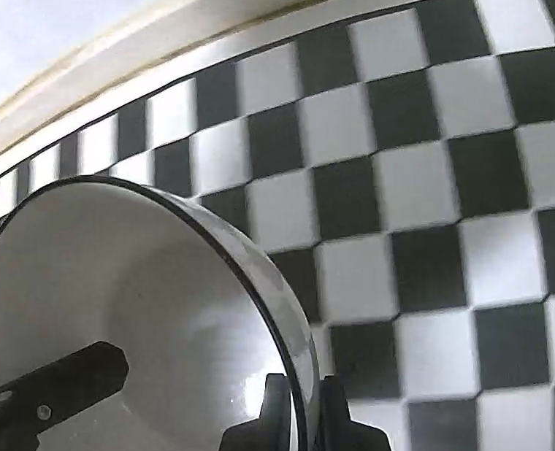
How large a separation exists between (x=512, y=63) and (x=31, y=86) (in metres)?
0.401

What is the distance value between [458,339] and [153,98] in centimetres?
28.5

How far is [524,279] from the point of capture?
0.708 feet

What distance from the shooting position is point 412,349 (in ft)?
0.780

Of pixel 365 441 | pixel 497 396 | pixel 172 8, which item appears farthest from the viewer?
pixel 172 8

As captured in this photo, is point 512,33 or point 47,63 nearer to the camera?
point 512,33

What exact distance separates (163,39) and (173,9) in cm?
3.1

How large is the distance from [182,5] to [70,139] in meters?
0.172

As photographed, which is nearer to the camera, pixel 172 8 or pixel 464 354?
pixel 464 354

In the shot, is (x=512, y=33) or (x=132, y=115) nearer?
(x=512, y=33)

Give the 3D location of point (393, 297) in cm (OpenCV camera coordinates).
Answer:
(6.5, 4.0, 24.7)

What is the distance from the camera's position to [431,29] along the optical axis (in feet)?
0.834

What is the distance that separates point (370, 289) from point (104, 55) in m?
0.282

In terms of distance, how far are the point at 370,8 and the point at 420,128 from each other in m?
0.094

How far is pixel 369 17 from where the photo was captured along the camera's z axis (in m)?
0.274

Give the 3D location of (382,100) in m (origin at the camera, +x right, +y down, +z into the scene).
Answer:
(0.063, -0.077, 0.264)

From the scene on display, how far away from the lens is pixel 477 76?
239 millimetres

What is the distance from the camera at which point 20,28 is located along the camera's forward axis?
0.304 m

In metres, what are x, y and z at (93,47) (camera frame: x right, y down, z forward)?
(-0.154, -0.152, 0.337)

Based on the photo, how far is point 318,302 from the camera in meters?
0.265

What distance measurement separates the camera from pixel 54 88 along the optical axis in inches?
14.54

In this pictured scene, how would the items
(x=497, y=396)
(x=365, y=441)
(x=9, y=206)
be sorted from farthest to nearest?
1. (x=9, y=206)
2. (x=497, y=396)
3. (x=365, y=441)

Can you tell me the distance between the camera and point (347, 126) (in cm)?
27.1
